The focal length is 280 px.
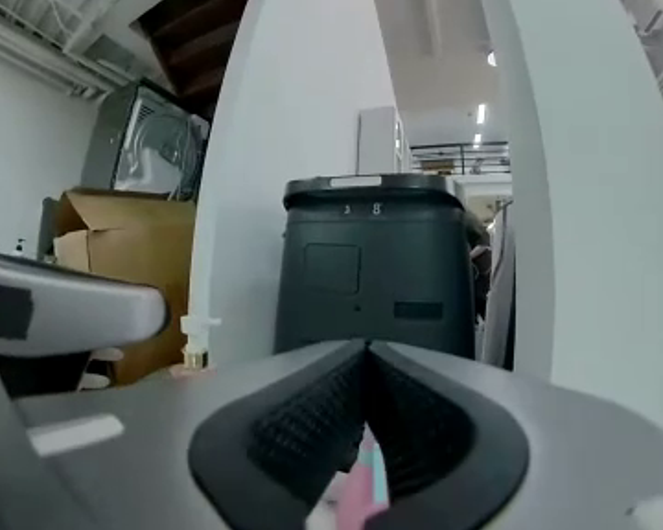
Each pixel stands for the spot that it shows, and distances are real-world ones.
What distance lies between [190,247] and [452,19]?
5.677 meters

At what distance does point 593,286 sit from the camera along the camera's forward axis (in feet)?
0.797

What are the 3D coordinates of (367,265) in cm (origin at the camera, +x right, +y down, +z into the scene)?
(8.7, 0.3, 67.6)

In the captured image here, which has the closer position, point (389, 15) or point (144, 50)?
point (144, 50)

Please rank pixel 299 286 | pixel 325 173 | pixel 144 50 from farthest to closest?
pixel 144 50 → pixel 325 173 → pixel 299 286

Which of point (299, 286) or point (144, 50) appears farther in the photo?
point (144, 50)

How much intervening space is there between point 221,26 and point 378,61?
4.721 ft

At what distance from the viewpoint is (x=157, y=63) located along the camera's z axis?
5.874 ft

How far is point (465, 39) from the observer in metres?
3.846

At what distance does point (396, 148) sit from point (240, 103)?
118.7cm

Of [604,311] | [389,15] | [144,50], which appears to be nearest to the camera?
[604,311]

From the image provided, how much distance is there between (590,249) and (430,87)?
20.499 ft

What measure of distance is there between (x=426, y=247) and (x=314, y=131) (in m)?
0.862

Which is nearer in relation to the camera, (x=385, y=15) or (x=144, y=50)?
(x=144, y=50)

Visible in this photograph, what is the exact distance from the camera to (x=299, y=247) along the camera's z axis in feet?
2.479

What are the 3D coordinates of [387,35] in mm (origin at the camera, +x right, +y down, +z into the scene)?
(1012, -4461, 4213)

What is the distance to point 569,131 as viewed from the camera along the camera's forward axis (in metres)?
0.244

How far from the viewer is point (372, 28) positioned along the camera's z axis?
191.0cm

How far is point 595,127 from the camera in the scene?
22.7cm

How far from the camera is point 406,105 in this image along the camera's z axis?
17.567 feet

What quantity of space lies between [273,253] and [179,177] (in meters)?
0.941

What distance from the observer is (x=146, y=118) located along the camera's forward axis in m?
1.232

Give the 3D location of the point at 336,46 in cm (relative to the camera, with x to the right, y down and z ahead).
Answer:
(-0.5, -125.3, 130.5)
